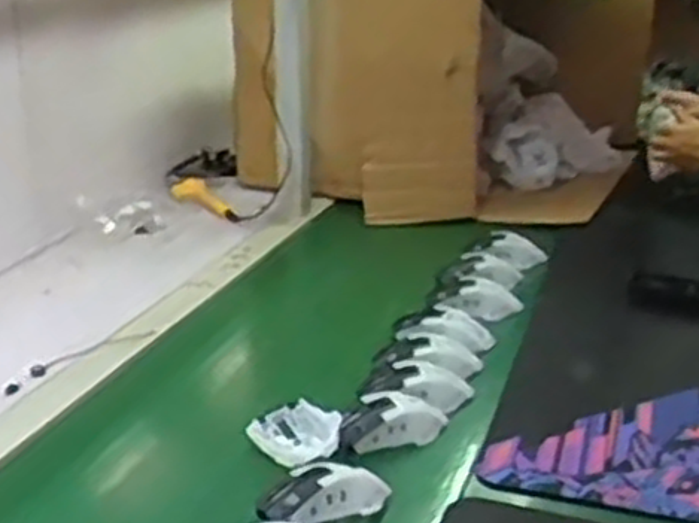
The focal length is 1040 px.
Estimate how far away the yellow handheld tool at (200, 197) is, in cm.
161.9
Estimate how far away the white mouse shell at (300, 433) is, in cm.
94.5
